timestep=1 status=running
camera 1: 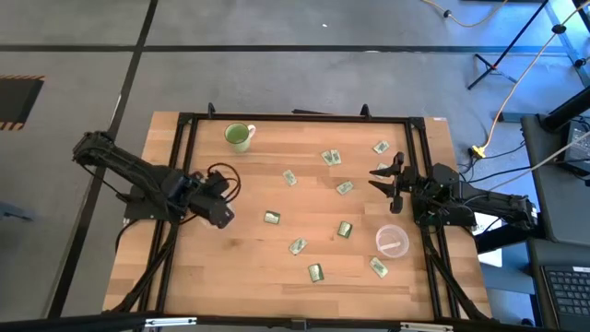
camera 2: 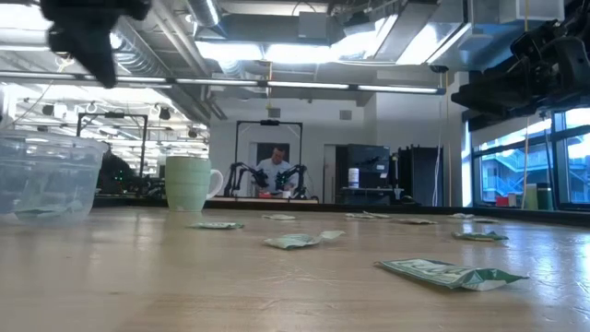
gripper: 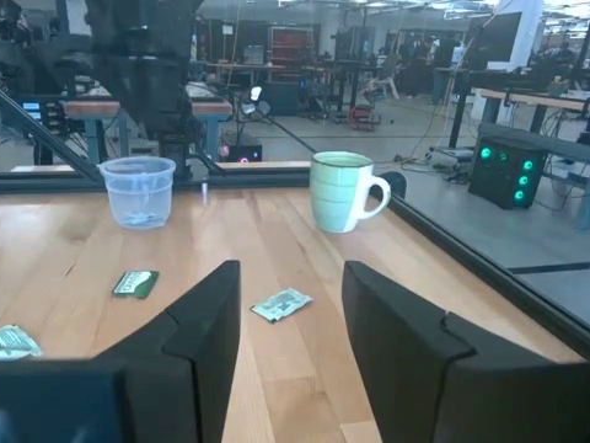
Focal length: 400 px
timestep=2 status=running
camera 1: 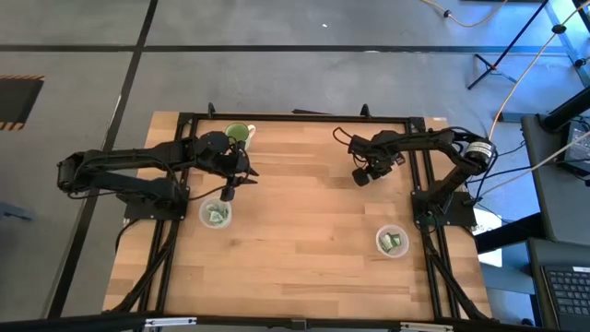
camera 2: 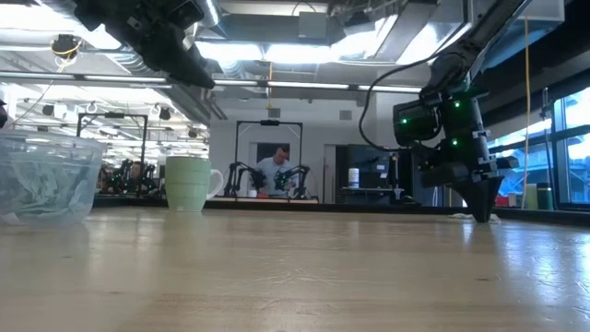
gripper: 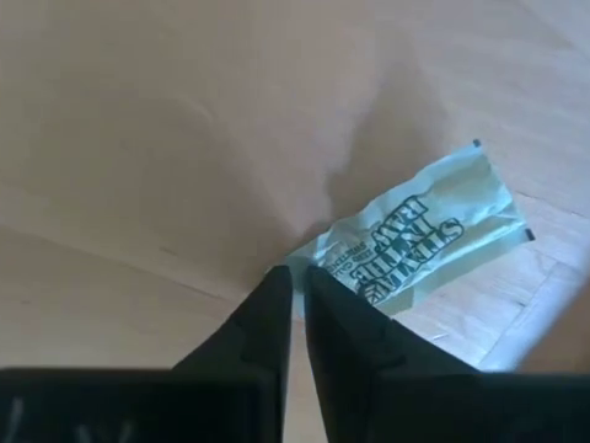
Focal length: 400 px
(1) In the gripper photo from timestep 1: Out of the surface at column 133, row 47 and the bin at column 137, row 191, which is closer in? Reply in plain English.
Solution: Looks like the surface at column 133, row 47.
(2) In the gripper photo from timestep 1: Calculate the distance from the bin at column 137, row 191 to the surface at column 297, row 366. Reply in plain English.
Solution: They're about 1.1 feet apart.
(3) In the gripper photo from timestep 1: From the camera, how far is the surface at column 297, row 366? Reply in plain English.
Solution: That's 1.1 feet.
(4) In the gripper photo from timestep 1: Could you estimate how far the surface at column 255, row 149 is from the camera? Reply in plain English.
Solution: Estimated at 10.4 feet.
